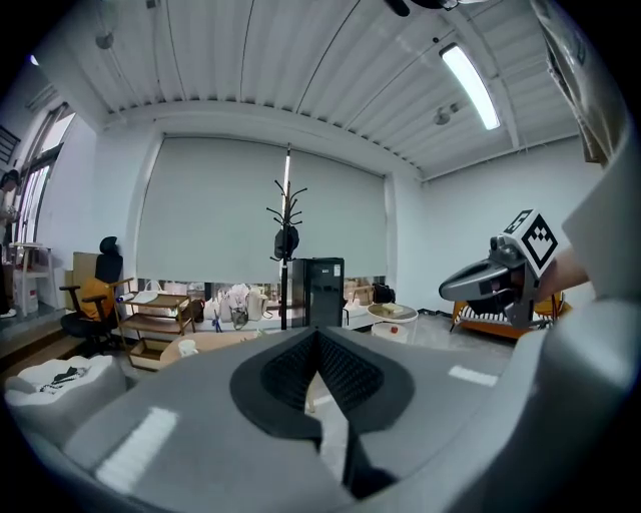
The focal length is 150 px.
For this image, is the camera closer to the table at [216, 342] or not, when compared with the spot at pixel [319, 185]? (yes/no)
Yes
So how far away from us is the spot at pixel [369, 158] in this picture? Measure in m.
2.20
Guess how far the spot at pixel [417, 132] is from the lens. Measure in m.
1.69
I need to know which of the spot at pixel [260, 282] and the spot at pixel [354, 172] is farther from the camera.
spot at pixel [354, 172]
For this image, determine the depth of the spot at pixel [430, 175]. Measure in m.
2.51
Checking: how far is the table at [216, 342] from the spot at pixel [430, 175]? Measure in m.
4.12
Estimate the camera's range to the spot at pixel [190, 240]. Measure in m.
1.39
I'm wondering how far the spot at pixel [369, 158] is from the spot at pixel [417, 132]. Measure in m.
0.88
